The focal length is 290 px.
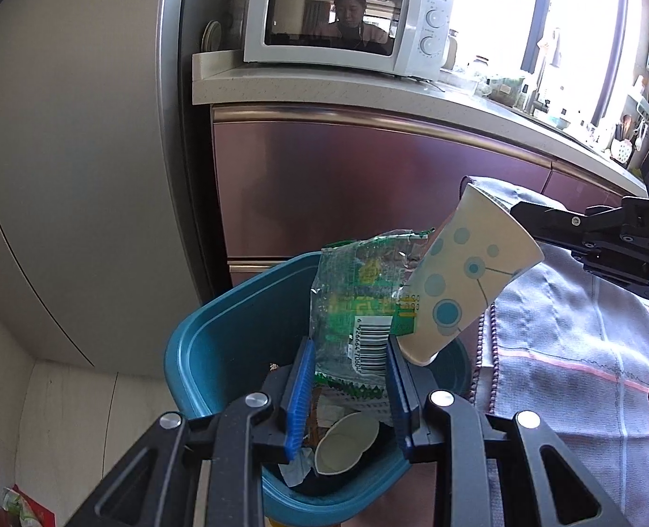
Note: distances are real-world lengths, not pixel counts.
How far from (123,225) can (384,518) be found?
0.538m

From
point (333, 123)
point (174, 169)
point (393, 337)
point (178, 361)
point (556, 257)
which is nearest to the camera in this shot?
point (393, 337)

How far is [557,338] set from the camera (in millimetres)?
156

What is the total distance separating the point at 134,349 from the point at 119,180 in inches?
20.18

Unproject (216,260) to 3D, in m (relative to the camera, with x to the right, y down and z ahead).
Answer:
(-0.254, -0.007, 0.647)

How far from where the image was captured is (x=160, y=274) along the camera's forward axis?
1.614 ft

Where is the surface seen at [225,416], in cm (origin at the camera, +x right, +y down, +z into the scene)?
(-2.9, 4.3, 7.1)

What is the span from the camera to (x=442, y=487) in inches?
1.91

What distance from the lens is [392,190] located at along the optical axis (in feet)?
1.748

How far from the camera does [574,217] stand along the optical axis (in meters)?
0.108

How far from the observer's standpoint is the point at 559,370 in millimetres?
133

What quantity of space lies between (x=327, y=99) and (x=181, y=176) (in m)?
0.265

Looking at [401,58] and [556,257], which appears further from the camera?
[401,58]

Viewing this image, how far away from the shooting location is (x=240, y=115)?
0.411 metres

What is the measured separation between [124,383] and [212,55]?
0.977 meters

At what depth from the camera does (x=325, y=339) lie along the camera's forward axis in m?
0.125

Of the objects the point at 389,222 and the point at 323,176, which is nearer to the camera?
the point at 323,176

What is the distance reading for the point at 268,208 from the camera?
0.541 m

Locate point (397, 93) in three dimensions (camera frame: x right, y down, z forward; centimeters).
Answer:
(11.4, -27.6, 40.2)

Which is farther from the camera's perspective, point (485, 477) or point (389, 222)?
point (389, 222)

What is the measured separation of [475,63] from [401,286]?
3.857 feet

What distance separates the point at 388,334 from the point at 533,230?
10.3 centimetres

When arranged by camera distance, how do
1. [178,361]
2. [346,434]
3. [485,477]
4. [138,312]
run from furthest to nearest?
[138,312] → [346,434] → [178,361] → [485,477]
